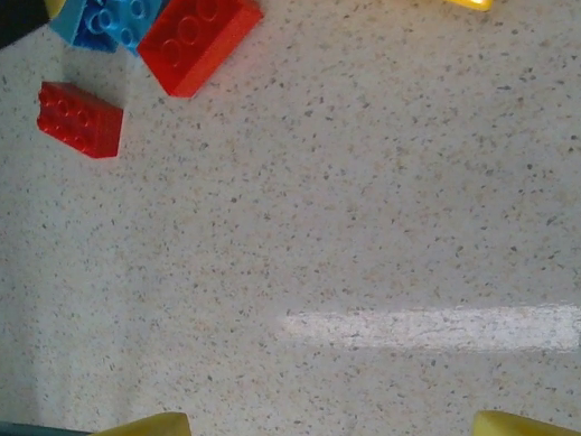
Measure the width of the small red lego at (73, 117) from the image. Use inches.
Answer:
1.3 inches.
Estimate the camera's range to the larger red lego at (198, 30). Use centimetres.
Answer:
21.7 centimetres.
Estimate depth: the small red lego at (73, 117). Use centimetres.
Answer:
26.8 centimetres.
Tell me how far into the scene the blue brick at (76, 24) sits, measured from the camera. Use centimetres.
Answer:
23.3 centimetres.
